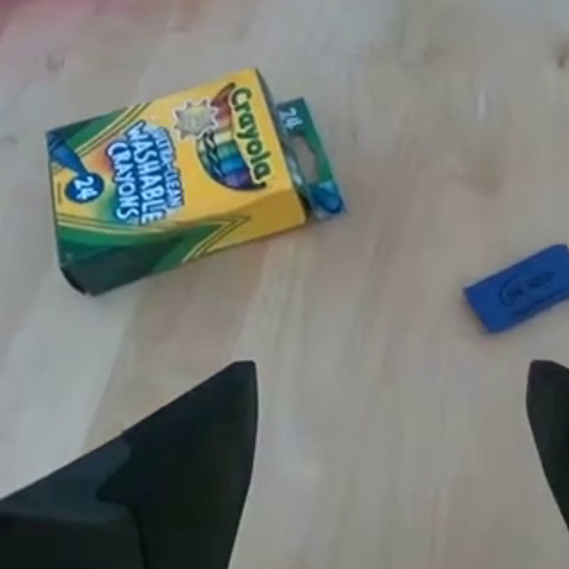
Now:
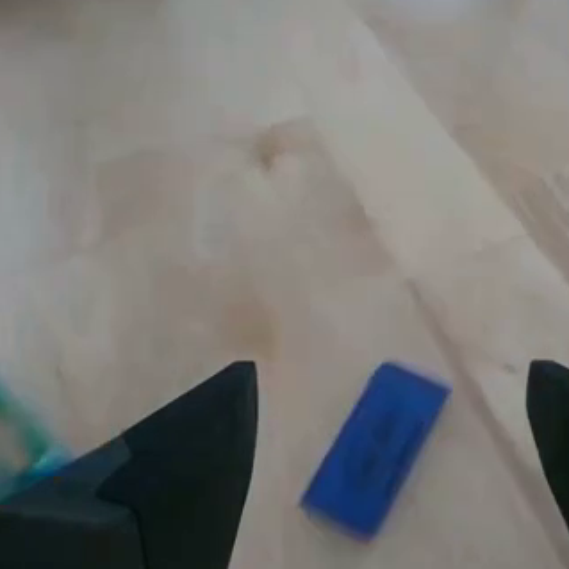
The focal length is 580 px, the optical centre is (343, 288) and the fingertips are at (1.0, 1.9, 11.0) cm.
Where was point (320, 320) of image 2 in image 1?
[535, 194]
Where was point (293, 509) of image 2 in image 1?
[454, 294]
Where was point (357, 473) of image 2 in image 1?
[505, 295]
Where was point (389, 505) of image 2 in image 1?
[514, 325]
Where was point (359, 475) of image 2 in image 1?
[506, 297]
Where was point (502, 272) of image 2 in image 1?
out of view
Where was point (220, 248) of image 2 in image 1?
[493, 110]
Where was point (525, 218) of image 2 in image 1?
out of view
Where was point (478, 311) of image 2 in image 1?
out of view
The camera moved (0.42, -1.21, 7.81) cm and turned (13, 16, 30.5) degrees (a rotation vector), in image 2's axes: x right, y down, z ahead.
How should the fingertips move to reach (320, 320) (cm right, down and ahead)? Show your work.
In image 1: (535, 194)
Lens distortion: small
Without the rotation = (535, 194) rotated by (-13, -16, -30.5) degrees = (335, 284)
Parallax in y = 284 - 320 = -36 px
Pixels from centre = 284 - 288 = -4 px
Depth = (focal length × move down - pixels from centre × move ahead) / parallax = (580 × (-1.21) - (-4) × 7.81) / (-36) = (-701.8 - (-31.24)) / (-36) = -670.56 / (-36) = 18.6 cm
Right of the camera = (x - centre x) × depth / focal length = (320 - 343) × 18.6 / 580 = -0.7 cm
Down from the camera = (y - centre y) × depth / focal length = (320 - 288) × 18.6 / 580 = 1.0 cm
From the fingertips = (right, down, depth) - fingertips = (-0.7, 1.0, 18.6) - (1.0, 1.9, 11.0) = (-1.7, -0.9, 7.6) cm
Between the fingers? no
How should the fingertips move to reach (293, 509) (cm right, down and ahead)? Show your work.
In image 1: (454, 294)
Lens distortion: small
Without the rotation = (454, 294) rotated by (-13, -16, -30.5) degrees = (321, 406)
Parallax in y = 406 - 509 = -103 px
Pixels from centre = 406 - 288 = 118 px
Depth = (focal length × move down - pixels from centre × move ahead) / parallax = (580 × (-1.21) - 118 × 7.81) / (-103) = (-701.8 - 921.58) / (-103) = -1623.38 / (-103) = 15.8 cm
Right of the camera = (x - centre x) × depth / focal length = (293 - 343) × 15.8 / 580 = -1.4 cm
Down from the camera = (y - centre y) × depth / focal length = (509 - 288) × 15.8 / 580 = 6.0 cm
From the fingertips = (right, down, depth) - fingertips = (-1.4, 6.0, 15.8) - (1.0, 1.9, 11.0) = (-2.4, 4.1, 4.8) cm
Between the fingers? no
